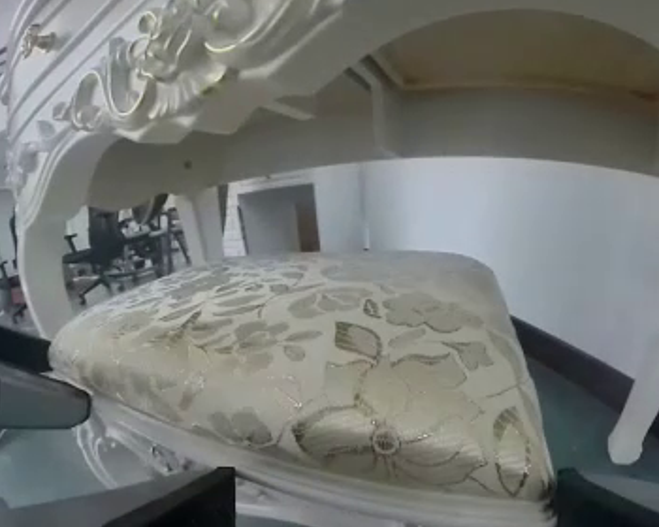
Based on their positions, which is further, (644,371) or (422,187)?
(422,187)

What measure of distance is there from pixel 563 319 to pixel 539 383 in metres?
0.202

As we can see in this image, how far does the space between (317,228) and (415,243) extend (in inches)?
28.66

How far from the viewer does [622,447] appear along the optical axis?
0.283m

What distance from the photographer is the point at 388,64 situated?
34.1 cm

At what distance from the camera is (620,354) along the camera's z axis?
1.438ft

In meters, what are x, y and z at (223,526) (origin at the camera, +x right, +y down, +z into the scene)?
(-0.033, 0.065, 0.056)

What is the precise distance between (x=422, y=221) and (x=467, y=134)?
3.377ft

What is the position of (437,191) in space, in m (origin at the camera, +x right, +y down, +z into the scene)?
(0.477, -0.347, 1.262)

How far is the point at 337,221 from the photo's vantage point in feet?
6.364

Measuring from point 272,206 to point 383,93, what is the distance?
1809mm

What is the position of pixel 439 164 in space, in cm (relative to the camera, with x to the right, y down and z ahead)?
(47.4, -46.3, 123.8)

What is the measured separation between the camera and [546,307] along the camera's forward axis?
68.2cm

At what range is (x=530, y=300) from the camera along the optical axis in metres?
0.749

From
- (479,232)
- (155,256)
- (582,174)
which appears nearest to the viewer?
(582,174)

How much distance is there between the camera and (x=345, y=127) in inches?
18.68

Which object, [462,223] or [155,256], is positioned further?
[155,256]

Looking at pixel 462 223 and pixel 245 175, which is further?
pixel 462 223

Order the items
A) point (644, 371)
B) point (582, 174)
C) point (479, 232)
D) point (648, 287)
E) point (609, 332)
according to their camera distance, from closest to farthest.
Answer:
point (644, 371) < point (648, 287) < point (609, 332) < point (582, 174) < point (479, 232)

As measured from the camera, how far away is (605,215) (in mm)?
513

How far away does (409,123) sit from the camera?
0.434 m

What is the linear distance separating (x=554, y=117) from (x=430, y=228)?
1026 millimetres

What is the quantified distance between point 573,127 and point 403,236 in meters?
1.297
